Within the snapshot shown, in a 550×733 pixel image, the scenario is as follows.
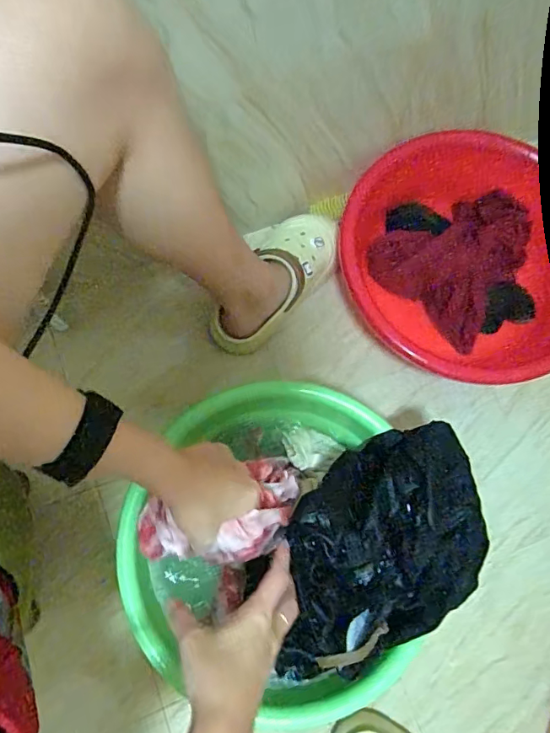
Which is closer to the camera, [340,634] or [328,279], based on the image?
[340,634]

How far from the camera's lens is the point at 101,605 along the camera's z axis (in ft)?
2.123

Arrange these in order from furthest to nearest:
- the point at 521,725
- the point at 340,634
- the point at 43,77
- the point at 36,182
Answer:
the point at 521,725
the point at 340,634
the point at 43,77
the point at 36,182

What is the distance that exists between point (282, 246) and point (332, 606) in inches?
18.50

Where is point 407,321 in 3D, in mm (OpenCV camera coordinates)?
(200, -68, 735)

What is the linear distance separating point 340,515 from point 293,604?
0.376 ft

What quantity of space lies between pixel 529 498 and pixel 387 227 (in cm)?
43.7

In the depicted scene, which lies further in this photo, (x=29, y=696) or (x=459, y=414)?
(x=459, y=414)

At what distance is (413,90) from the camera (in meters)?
0.590

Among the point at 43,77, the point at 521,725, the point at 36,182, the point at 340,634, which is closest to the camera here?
the point at 36,182

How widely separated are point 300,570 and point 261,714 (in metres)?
0.161

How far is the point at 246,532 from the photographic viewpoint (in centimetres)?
42.3

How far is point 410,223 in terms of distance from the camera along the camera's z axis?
28.16 inches

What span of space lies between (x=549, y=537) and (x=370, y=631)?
1.084 ft

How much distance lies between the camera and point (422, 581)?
1.703 feet

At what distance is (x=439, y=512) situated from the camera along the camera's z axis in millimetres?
528

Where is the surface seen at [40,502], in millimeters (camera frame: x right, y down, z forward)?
(-321, 187, 665)

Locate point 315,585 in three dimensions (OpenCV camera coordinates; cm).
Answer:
(4.2, 22.4, 49.5)

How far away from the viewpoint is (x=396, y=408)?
28.52 inches

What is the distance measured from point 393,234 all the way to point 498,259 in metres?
0.162

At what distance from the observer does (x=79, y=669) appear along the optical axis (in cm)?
61.5

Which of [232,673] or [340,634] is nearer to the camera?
[232,673]

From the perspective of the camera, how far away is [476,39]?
1.775 ft
